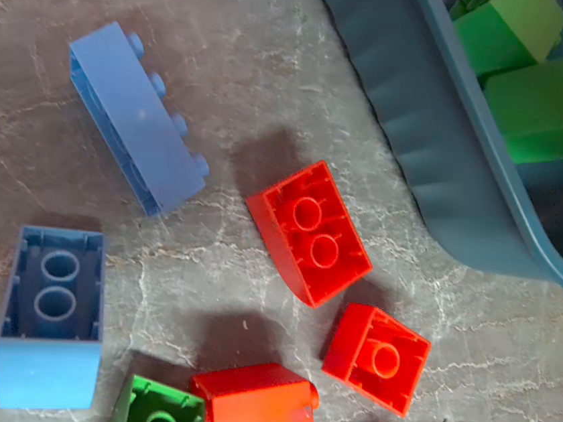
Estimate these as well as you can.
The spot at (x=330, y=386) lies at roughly 21.2 cm from the camera.
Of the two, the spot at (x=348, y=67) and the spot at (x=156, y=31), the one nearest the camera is the spot at (x=156, y=31).
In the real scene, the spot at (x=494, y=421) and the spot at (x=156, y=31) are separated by 24.1 cm, point to point.
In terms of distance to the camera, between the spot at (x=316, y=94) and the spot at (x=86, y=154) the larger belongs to the spot at (x=316, y=94).
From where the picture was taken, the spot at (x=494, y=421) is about 25.1 cm away.
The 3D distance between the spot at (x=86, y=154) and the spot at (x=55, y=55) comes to 4.0 cm.
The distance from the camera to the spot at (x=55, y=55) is 17.1 cm.
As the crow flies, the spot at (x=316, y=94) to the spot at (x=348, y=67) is 2.3 cm.
